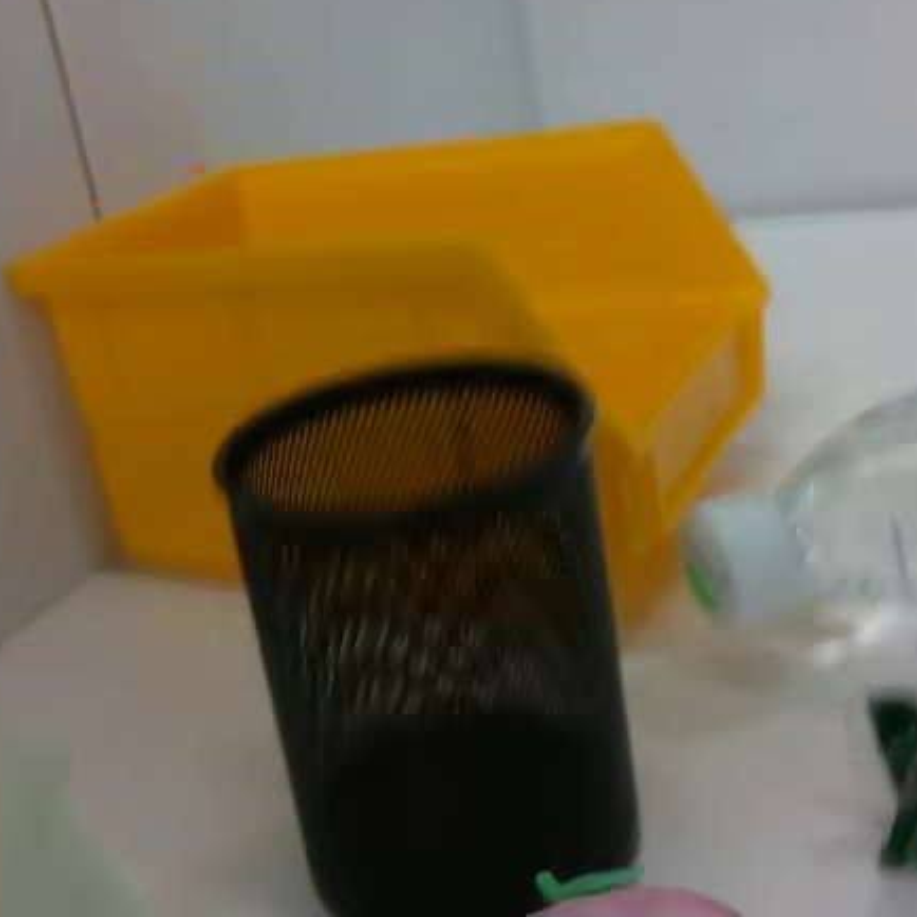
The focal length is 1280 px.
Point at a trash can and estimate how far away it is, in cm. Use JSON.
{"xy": [413, 503], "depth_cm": 23.5}
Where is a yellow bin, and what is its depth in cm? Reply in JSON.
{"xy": [577, 250], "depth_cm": 45.0}
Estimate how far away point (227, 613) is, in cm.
42.8
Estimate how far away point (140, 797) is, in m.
0.344
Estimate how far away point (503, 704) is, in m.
0.256
